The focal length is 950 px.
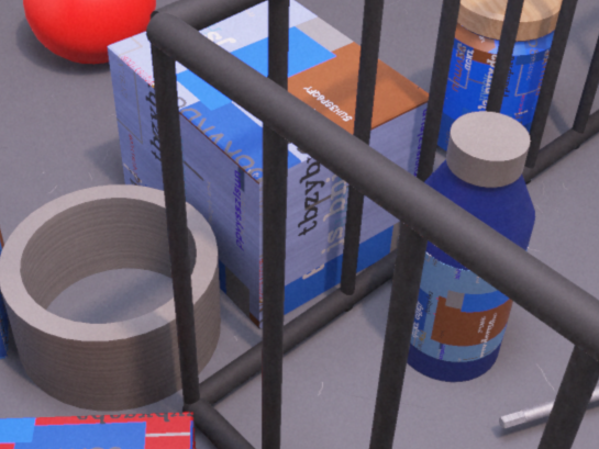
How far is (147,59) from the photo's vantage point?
443 millimetres

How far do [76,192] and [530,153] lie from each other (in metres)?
0.240

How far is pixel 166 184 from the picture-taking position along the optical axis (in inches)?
12.51

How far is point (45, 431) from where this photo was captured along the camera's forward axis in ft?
1.177

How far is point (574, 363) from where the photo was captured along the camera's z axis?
0.676ft

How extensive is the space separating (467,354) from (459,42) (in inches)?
6.63

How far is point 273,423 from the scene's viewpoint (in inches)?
13.71

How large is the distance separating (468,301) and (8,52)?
0.363 metres

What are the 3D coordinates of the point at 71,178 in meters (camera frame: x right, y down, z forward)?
(-0.125, -0.025, 0.522)

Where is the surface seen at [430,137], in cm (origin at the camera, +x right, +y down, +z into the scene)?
(5.8, -3.9, 42.5)

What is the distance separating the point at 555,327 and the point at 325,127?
0.075 m

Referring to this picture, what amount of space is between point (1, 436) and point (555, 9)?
1.078 feet

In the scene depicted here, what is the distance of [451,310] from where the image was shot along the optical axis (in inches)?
15.65

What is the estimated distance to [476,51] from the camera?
0.487 metres

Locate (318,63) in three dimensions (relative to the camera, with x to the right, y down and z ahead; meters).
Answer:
(0.009, -0.075, 0.444)

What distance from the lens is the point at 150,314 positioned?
39.1 cm

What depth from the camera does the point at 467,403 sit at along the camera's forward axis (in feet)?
1.386

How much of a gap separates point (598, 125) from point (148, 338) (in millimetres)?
305
